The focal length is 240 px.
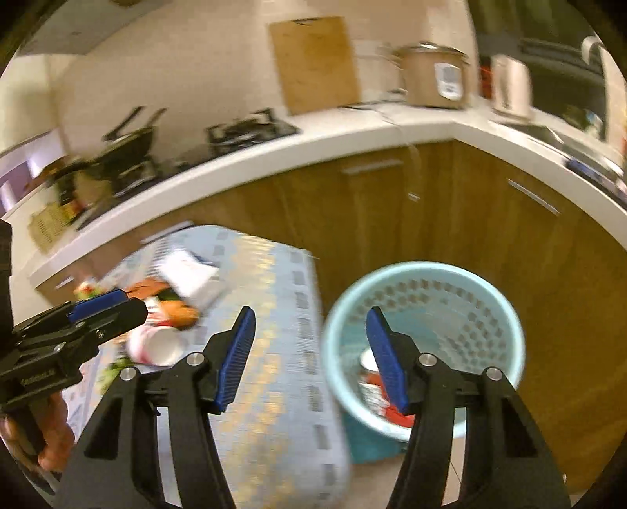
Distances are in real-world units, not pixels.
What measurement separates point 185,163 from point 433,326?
2.223ft

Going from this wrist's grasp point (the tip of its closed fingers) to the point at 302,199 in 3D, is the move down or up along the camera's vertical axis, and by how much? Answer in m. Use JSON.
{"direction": "up", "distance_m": 0.159}

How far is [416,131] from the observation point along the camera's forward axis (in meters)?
0.465

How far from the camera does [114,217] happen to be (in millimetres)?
409

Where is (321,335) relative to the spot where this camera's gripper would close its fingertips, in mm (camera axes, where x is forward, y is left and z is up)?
(128, -8, -53)

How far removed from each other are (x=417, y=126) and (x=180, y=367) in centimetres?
58.6

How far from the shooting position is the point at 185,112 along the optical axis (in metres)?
0.770

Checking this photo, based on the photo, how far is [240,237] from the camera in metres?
0.392

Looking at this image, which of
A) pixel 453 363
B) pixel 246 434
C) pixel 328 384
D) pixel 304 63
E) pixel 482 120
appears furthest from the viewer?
pixel 304 63

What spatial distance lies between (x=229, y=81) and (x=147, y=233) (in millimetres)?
706

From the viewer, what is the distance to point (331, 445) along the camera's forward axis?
0.162 m

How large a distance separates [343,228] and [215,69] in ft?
2.725

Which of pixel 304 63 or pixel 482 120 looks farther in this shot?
pixel 304 63

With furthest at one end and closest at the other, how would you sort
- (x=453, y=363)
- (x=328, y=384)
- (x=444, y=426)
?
(x=453, y=363)
(x=328, y=384)
(x=444, y=426)

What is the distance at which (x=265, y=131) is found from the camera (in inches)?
24.28

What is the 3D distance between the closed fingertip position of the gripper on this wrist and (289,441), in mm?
130

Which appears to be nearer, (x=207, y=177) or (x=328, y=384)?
(x=328, y=384)

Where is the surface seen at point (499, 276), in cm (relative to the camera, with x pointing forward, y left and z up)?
(48.2, -48.0, -5.5)

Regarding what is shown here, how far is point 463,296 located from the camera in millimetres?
331

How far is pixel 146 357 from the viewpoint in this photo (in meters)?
0.203

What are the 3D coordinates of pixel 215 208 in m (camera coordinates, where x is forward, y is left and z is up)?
(0.489, 0.210, 0.100)

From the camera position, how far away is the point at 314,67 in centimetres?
76.4

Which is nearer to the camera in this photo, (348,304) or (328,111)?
(348,304)

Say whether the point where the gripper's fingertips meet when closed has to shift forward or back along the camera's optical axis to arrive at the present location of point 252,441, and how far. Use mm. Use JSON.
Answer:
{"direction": "forward", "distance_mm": 29}

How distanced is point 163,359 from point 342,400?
206 mm

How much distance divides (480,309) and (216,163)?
56.3 cm

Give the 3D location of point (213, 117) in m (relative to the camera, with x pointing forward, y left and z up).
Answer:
(0.820, 0.407, 0.566)
